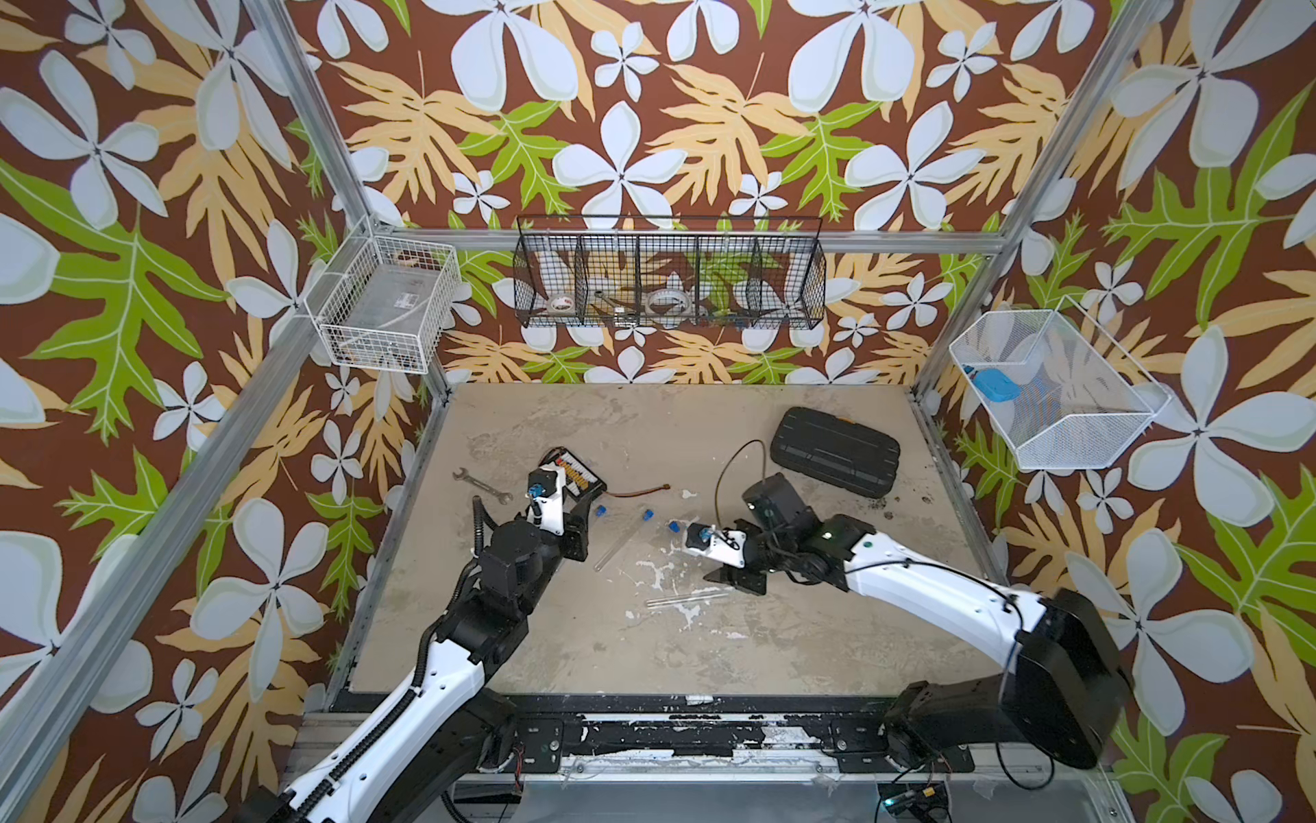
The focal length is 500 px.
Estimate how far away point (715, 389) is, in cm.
123.8
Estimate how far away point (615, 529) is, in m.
0.991
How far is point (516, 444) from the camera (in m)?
1.126
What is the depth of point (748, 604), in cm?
89.4
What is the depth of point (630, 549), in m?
0.967
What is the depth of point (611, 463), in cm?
109.0
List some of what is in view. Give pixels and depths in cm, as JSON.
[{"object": "red black power cable", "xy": [667, 485], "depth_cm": 104.8}, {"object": "black plastic case", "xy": [810, 444], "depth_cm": 105.0}, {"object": "silver open-end wrench", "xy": [502, 496], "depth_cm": 103.1}]
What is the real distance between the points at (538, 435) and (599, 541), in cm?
30.1
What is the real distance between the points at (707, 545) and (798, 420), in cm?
48.9
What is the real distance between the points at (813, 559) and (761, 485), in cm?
12.9
